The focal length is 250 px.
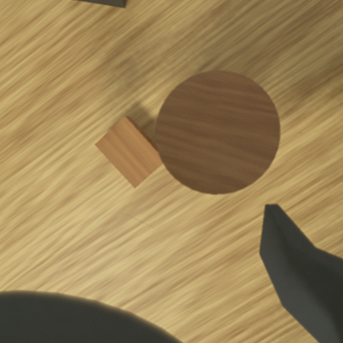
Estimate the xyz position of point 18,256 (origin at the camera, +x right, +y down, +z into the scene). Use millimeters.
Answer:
(-123, 68, 205)

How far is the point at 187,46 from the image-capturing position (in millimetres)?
171

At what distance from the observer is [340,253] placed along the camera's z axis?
190 mm

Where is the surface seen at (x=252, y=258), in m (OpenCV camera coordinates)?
(0.061, 0.065, 0.195)

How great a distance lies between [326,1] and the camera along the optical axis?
16.1 centimetres

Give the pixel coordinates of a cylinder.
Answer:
[217, 132]

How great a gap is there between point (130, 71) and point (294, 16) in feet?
0.392

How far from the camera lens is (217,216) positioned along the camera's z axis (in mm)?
191

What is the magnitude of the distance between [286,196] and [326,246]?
0.157ft

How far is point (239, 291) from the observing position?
200 mm

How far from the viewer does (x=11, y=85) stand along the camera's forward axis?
0.597 feet

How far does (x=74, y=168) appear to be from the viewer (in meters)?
0.190

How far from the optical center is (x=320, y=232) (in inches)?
7.42

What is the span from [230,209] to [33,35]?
0.194 metres

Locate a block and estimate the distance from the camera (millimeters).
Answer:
(130, 151), 168 millimeters

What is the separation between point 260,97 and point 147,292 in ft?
0.568
